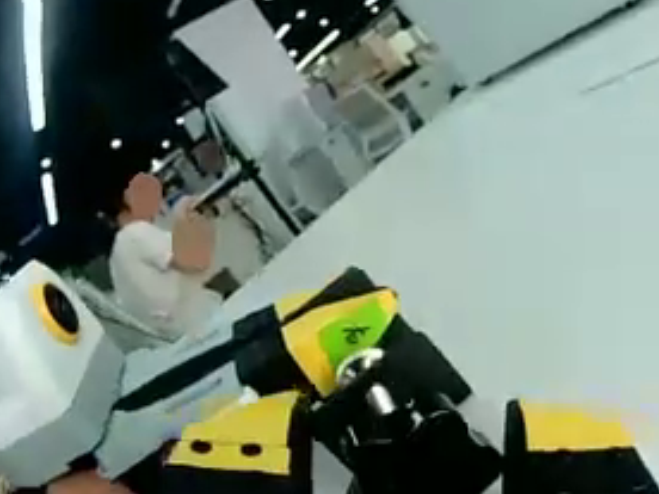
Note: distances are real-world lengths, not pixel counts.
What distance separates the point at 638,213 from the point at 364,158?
11.277 feet

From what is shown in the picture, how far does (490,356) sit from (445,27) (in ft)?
2.350

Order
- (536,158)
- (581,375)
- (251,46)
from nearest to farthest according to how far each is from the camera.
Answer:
(581,375) → (536,158) → (251,46)

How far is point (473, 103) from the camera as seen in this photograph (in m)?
0.708

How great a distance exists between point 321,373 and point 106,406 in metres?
0.090

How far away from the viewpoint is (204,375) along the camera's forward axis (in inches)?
7.88

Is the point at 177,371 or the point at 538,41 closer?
the point at 177,371

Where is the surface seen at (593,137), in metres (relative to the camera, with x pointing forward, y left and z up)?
(0.288, -0.169, 0.067)

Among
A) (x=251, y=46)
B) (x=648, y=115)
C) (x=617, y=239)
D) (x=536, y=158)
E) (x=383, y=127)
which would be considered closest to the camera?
(x=617, y=239)

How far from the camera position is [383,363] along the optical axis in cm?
15.8

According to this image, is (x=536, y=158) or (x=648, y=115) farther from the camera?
(x=536, y=158)

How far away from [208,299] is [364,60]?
3006 millimetres

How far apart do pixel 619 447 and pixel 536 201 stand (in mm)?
216

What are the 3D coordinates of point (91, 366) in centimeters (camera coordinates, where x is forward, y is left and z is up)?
(18.8, 9.8, -5.2)

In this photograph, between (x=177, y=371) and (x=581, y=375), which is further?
(x=177, y=371)

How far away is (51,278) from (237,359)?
8.6 centimetres

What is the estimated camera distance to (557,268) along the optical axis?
0.200 m

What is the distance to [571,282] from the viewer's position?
0.183m

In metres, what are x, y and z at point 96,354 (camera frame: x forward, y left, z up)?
(0.196, 0.099, -0.048)

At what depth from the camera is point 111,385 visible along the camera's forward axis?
19.7 cm

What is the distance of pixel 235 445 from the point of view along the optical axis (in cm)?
9.2

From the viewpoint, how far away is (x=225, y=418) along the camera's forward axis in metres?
0.101

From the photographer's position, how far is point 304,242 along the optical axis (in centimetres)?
64.4
